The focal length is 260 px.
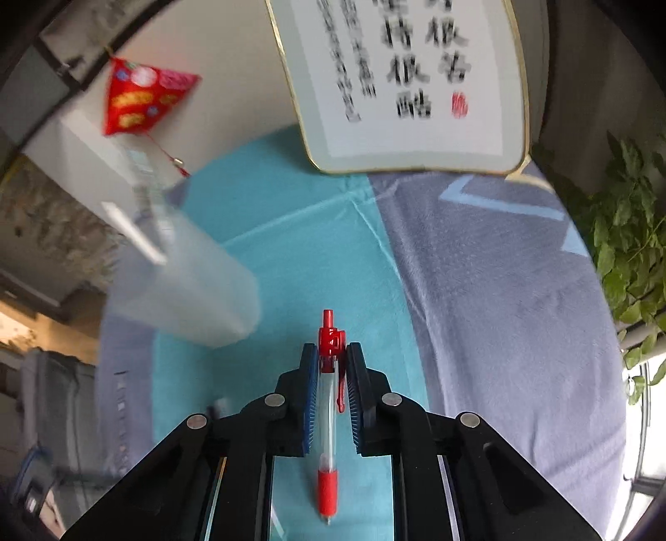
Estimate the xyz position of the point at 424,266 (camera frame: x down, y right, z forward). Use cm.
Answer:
(-1.2, 6.2, 16.3)

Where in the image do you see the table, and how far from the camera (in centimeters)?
[479, 291], 14.4 centimeters

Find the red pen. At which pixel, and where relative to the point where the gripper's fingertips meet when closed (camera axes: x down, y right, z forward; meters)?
(329, 420), offset (0.043, -0.002, 0.005)

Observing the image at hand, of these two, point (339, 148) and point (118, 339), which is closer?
point (339, 148)

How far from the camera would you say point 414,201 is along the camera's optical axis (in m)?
0.184

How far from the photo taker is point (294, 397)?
8.3cm

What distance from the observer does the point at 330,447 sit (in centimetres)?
12.7

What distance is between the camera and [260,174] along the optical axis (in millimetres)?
267

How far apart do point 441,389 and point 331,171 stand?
0.198m

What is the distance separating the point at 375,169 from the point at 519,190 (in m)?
0.126

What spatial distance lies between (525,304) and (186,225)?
0.214 m

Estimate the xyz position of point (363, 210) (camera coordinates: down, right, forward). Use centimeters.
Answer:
(-5.9, 2.6, 19.7)

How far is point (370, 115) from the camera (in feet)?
0.565

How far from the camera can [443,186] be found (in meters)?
0.181

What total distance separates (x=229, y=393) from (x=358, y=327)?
112 millimetres

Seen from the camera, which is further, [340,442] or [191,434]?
[340,442]

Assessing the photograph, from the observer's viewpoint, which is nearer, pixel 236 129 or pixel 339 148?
pixel 339 148

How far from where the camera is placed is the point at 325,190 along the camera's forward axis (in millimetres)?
220

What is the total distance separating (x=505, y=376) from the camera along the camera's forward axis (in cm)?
11.9
